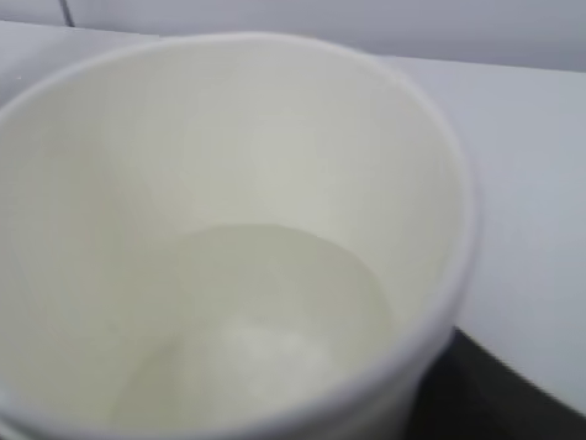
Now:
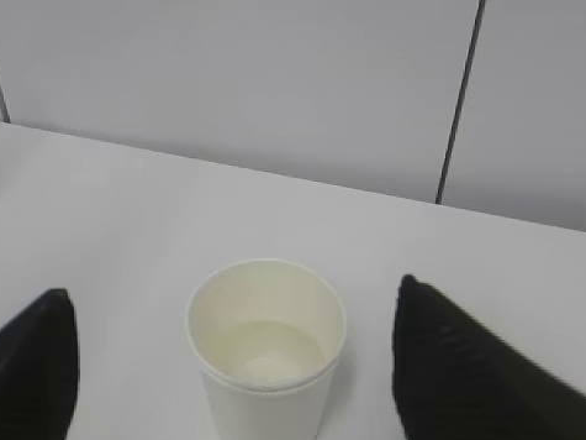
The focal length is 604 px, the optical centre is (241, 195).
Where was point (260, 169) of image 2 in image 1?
[409, 57]
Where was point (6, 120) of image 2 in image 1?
[69, 24]
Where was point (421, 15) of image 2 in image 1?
out of view
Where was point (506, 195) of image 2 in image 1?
out of view
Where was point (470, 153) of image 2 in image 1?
out of view
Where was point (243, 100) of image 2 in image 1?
out of view
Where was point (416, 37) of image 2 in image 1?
out of view
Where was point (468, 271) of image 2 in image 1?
out of view
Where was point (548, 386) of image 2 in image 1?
on the gripper
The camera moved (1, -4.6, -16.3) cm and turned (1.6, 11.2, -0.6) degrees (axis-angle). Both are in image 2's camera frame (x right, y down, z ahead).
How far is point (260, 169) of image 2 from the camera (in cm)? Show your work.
Same point in image 1: (409, 57)
Lens distortion: small
Without the rotation = (409, 57) rotated by (-1.6, -11.2, 0.6) degrees = (288, 80)
Disparity in y = 80 - 169 = -89 px
Pixels from centre = 80 - 195 = -115 px
Depth = (focal length * move down - pixels from centre * move ahead) / disparity = (604 * (-4.6) - (-115) * (-16.3)) / (-89) = (-2778.4 - 1874.5) / (-89) = -4652.9 / (-89) = 52.3 cm
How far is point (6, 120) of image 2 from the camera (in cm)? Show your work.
Same point in image 1: (69, 24)
Lens distortion: small
Without the rotation = (69, 24) rotated by (-1.6, -11.2, 0.6) degrees = (-64, 27)
Disparity in y = 27 - 120 = -93 px
Pixels from centre = 27 - 195 = -168 px
Depth = (focal length * move down - pixels from centre * move ahead) / disparity = (604 * (-4.6) - (-168) * (-16.3)) / (-93) = (-2778.4 - 2738.4) / (-93) = -5516.8 / (-93) = 59.3 cm
